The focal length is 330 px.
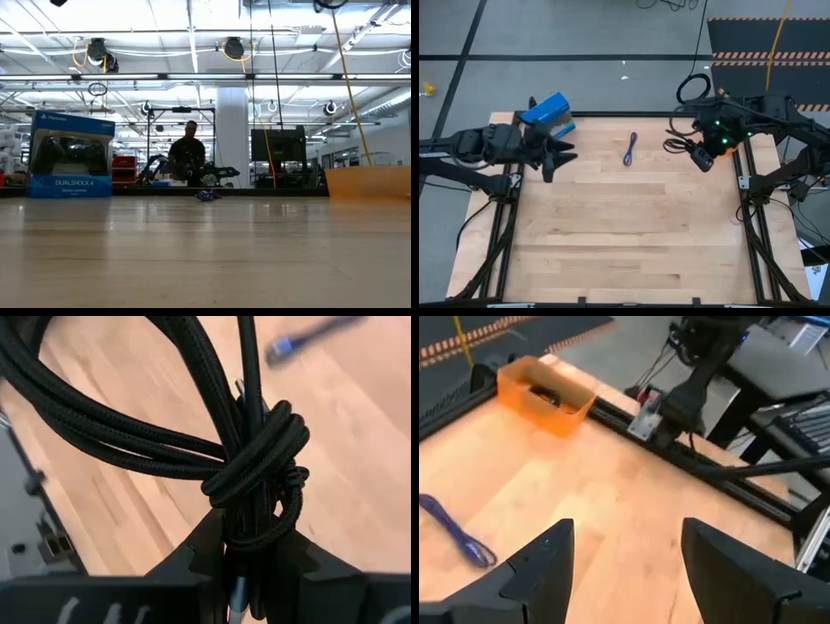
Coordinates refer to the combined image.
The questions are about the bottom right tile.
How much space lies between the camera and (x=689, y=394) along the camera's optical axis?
679 mm

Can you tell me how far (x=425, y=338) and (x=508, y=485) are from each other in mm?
2139

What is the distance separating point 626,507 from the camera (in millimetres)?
611

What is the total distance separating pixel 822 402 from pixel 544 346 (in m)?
2.143

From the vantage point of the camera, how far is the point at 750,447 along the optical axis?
148.8cm

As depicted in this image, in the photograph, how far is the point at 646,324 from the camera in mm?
3972

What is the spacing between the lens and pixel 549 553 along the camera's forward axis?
75 millimetres

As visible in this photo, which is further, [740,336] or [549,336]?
[549,336]

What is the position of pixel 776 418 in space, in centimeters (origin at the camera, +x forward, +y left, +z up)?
(97.5, -43.6, 14.8)

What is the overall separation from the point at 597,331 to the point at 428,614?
11.688 feet

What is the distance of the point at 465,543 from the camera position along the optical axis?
1.393 ft

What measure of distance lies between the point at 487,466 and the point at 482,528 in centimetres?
12.8

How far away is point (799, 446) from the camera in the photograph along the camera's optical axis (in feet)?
3.048

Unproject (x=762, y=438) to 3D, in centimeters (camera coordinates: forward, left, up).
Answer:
(98.4, -40.0, 9.1)

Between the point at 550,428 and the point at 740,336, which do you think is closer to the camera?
the point at 740,336

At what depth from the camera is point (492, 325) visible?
8.429 feet
